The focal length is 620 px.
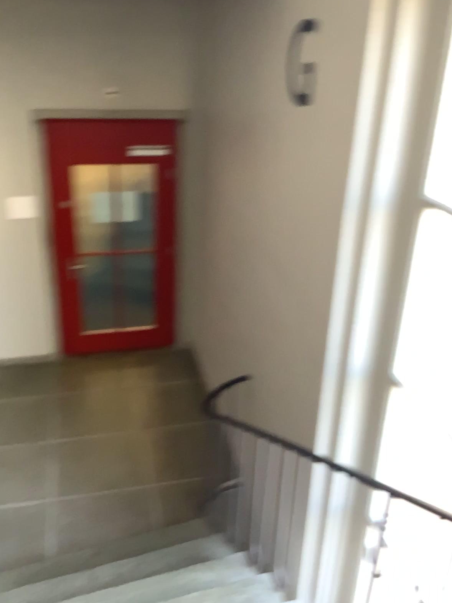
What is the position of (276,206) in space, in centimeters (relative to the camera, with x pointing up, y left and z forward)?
(56, -29, 359)

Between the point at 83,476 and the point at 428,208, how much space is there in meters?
3.49

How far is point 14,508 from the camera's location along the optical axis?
4534 millimetres

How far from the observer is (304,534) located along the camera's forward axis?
3.51 meters

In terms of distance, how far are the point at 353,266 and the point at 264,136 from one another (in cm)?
128

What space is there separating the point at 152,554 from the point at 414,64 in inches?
123

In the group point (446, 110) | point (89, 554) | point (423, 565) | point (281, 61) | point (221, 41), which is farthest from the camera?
point (221, 41)

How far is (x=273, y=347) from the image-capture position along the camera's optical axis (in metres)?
3.82

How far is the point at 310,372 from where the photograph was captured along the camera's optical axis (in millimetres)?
3223

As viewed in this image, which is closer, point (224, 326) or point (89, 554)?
point (89, 554)

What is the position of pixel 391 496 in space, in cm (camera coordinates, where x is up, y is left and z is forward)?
(-67, -57, 217)

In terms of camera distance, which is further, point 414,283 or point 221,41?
point 221,41

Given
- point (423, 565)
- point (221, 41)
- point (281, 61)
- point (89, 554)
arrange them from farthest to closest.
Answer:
point (221, 41) > point (89, 554) > point (281, 61) > point (423, 565)

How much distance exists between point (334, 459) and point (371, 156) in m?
1.57

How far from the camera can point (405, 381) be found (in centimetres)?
287

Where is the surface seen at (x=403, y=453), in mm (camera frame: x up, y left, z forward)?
(-659, -768, 2715)

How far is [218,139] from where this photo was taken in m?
4.75

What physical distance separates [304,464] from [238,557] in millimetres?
738

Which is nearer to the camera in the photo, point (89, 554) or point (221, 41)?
point (89, 554)

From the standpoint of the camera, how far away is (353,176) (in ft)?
8.62

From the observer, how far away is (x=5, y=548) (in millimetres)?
4099

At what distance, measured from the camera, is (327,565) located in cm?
353

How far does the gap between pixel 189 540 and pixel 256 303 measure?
163 cm
